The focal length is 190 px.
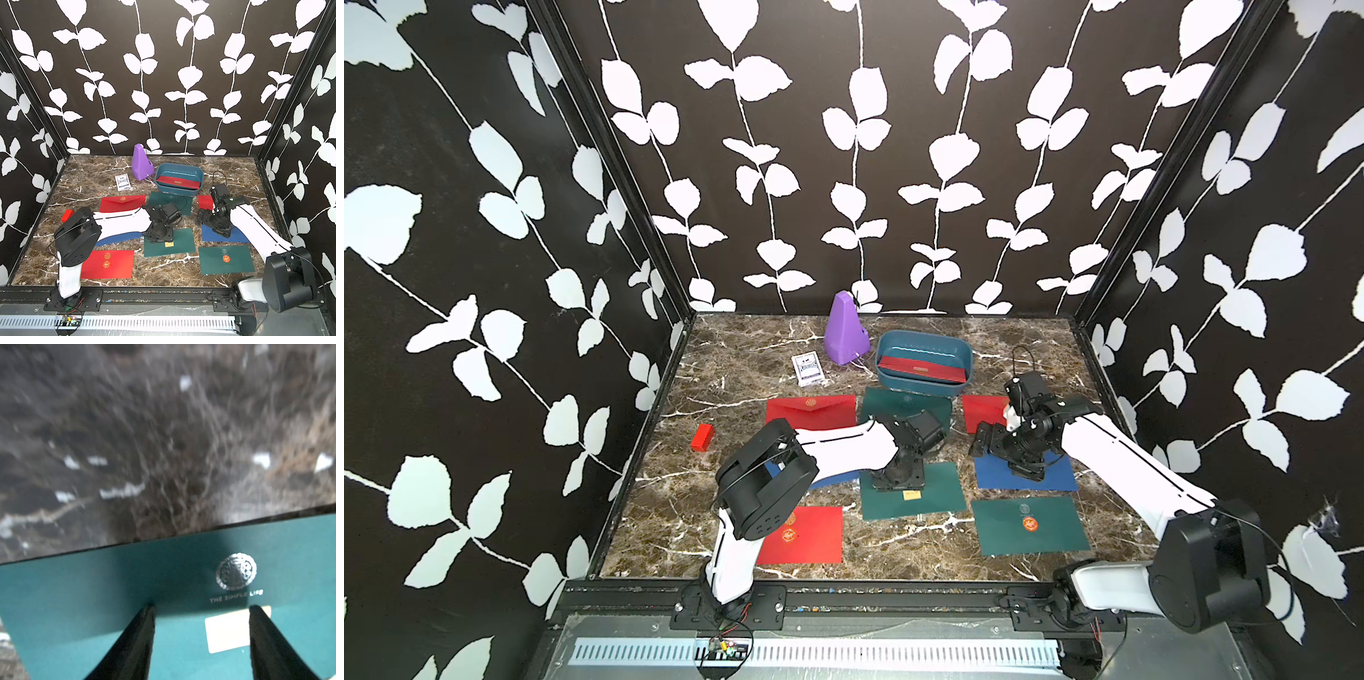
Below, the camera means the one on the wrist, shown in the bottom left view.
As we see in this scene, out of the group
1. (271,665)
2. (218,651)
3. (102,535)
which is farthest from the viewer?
(218,651)

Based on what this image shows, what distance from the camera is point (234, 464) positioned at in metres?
0.07

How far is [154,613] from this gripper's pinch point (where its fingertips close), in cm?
2.2

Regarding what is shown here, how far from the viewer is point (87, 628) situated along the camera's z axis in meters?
0.10

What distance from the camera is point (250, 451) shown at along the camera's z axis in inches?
2.86

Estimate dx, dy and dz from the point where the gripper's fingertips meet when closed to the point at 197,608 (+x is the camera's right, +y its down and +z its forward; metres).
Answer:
(0.001, -0.001, 0.003)

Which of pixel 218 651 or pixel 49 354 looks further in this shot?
pixel 218 651

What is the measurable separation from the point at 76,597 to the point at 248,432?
103mm

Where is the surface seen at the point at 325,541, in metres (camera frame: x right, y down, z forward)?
(0.079, 0.014, 0.084)

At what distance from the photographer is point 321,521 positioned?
8.0 centimetres

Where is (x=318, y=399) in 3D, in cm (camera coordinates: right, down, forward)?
(5.9, -4.2, 6.5)

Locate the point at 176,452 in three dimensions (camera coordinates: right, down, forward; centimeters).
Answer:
(0.4, -2.2, 7.4)

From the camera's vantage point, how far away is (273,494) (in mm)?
78

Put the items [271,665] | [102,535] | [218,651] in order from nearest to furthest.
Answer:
1. [271,665]
2. [102,535]
3. [218,651]

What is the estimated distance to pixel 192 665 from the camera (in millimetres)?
112

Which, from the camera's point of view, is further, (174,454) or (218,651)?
(218,651)

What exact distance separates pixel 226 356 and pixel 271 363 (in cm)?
1.7

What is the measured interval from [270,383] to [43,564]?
0.380ft

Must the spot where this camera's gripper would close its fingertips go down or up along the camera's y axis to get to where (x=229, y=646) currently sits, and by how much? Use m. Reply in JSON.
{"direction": "down", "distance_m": 0.025}

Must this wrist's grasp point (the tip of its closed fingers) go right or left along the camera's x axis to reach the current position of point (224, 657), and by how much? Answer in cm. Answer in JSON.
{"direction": "right", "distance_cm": 1.9}

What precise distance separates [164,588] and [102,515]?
0.143 ft

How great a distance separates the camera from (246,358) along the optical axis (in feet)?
0.20

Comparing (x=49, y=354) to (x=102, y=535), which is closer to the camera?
(x=49, y=354)

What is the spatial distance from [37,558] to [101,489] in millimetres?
41

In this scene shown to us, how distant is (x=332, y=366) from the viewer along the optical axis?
0.06m

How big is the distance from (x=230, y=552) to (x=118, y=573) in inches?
2.08

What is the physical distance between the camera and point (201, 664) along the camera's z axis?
112 mm
